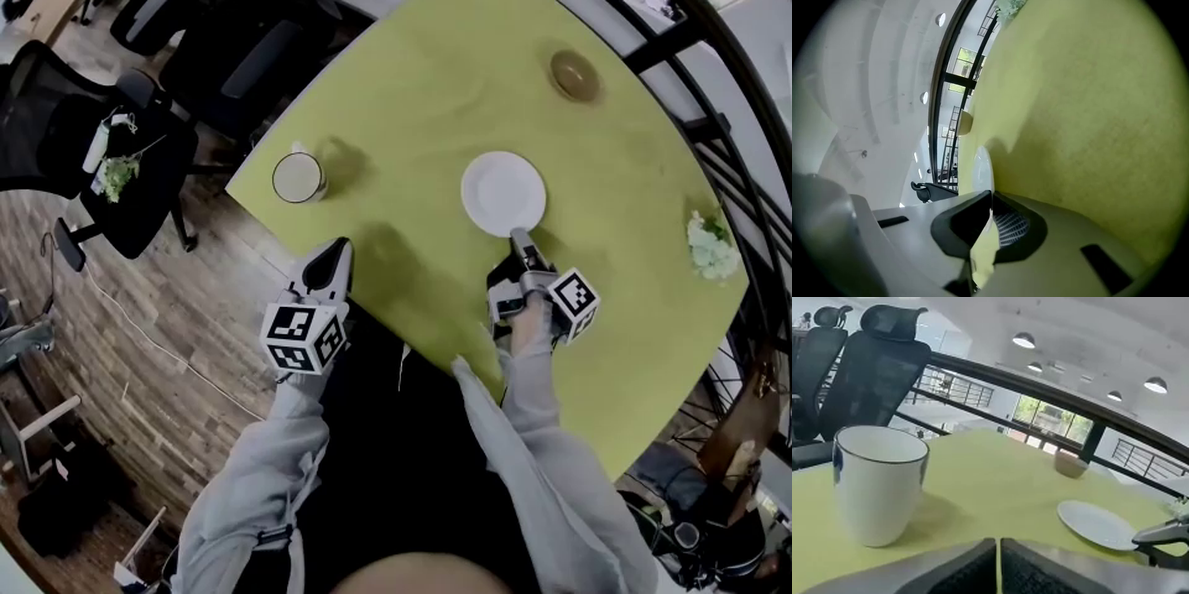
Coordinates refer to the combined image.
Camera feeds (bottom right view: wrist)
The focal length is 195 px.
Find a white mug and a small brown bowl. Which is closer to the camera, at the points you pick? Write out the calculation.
White mug: at (878, 484), depth ≈ 12.4 cm
Small brown bowl: at (1068, 460), depth ≈ 53.7 cm
Compare the depths: 12.4 < 53.7
Answer: white mug
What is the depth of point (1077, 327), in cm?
423.0
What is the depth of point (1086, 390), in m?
5.87
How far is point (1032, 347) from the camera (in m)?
3.94
